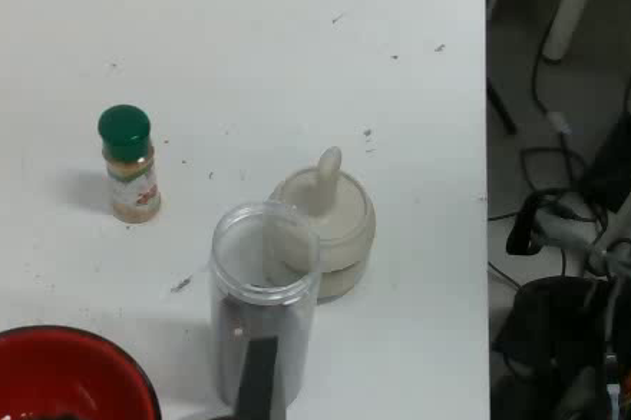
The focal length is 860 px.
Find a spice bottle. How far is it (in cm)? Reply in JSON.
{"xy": [128, 149], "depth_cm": 61.4}
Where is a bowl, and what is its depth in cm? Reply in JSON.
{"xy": [30, 371], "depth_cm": 57.9}
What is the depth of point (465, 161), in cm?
76.2
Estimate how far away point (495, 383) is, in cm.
113.4
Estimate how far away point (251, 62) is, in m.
0.797
